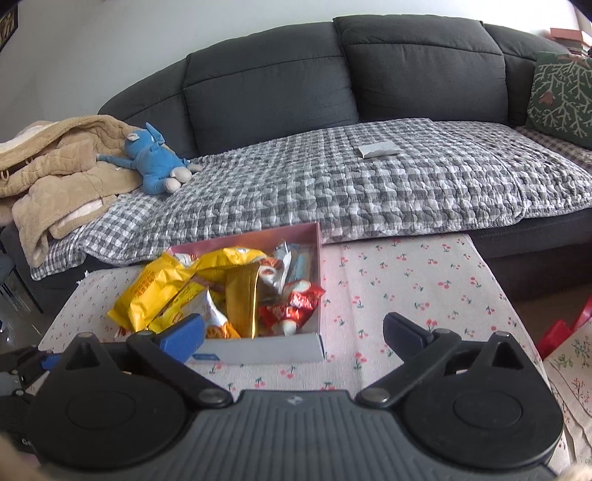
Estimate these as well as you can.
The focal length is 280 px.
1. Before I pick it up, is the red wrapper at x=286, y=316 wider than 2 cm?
Yep
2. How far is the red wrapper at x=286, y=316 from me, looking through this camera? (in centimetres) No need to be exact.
It's about 26 cm away.
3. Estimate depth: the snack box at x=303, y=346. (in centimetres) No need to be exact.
It's about 25 cm away.
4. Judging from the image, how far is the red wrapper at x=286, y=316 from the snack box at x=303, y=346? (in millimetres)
Straight line: 33 mm.
